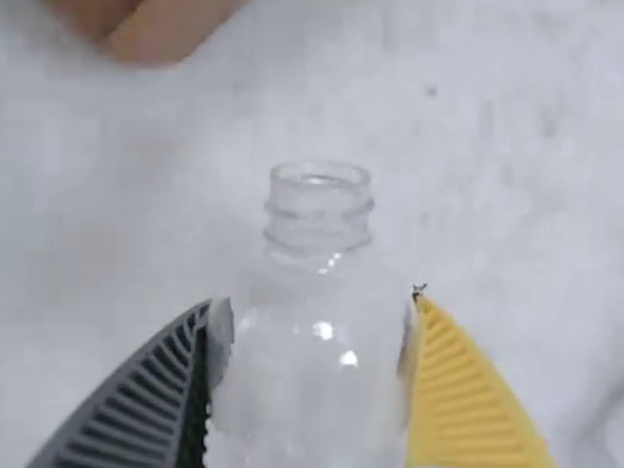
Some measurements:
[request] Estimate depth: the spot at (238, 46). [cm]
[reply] The depth is 16.2 cm.
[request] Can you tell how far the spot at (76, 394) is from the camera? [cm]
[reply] About 19.8 cm from the camera.
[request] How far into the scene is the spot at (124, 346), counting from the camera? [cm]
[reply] It's roughly 19.0 cm from the lens.
